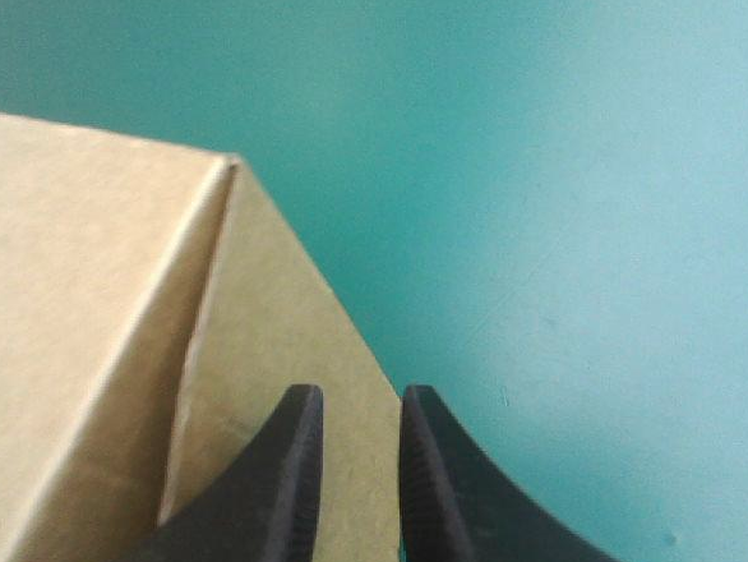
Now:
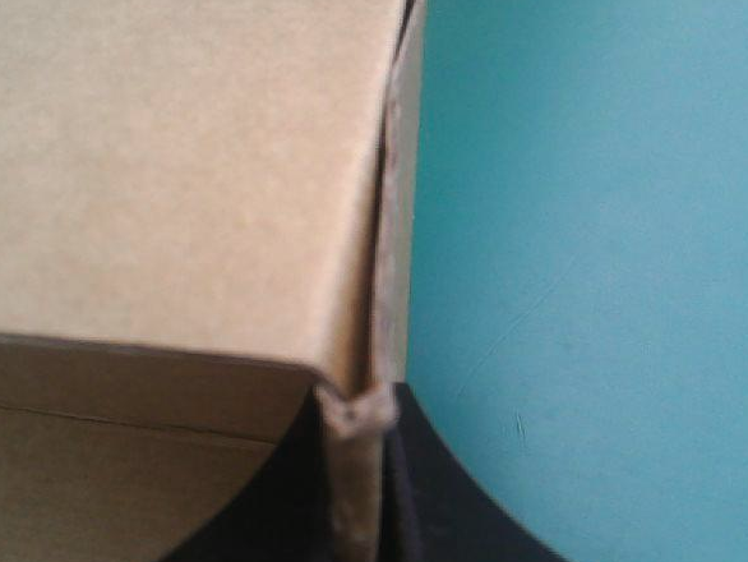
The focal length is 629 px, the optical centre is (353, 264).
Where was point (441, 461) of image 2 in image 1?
on the gripper
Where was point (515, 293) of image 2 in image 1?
[505, 271]
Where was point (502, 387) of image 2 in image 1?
[490, 362]
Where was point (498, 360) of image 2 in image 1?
[488, 336]
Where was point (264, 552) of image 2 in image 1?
on the gripper
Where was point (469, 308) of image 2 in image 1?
[462, 286]
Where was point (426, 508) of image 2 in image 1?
on the gripper
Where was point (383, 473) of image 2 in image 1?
on the gripper
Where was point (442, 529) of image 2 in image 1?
on the gripper
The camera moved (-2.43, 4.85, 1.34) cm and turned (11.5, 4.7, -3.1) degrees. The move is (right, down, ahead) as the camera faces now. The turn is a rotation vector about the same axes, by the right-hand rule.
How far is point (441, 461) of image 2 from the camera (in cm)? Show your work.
In image 1: it moves with the camera, so can't triangulate
Estimated depth ≈ 9.0 cm
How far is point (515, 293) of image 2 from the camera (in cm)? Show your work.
In image 1: (505, 271)
Lens distortion: small
Corrected for the turn = (505, 271) rotated by (-11.5, -4.7, 3.1) degrees = (450, 405)
Parallax in y = 405 - 293 = 112 px
Pixels from centre = 405 - 264 = 141 px
Depth = (focal length * move down - pixels from centre * move ahead) / parallax = (629 * 4.85 - 141 * 1.34) / 112 = (3050.65 - 188.94) / 112 = 2861.71 / 112 = 25.6 cm
